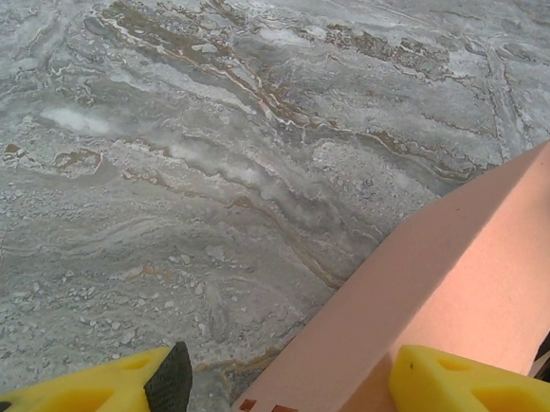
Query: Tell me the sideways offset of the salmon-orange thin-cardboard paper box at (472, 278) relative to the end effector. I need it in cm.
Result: Right by 5.6 cm
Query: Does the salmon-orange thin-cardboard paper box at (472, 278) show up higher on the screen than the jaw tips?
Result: Yes
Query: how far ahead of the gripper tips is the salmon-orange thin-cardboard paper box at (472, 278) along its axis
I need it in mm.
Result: 29 mm
